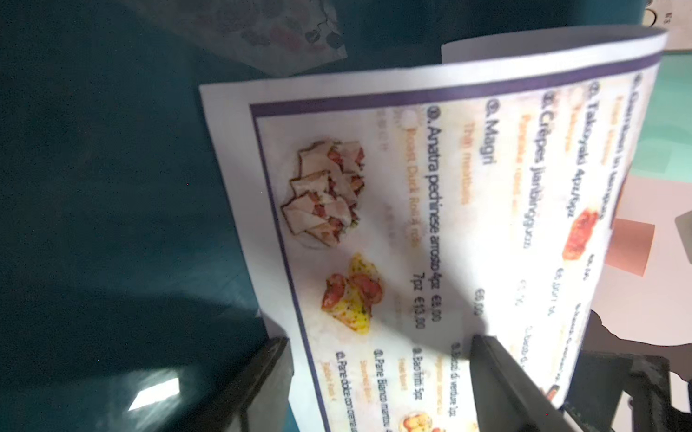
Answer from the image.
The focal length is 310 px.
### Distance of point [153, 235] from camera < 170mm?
yes

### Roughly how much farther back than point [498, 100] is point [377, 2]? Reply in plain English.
23mm more distance.

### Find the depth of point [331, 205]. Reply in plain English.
The camera is 82mm from point [331, 205].

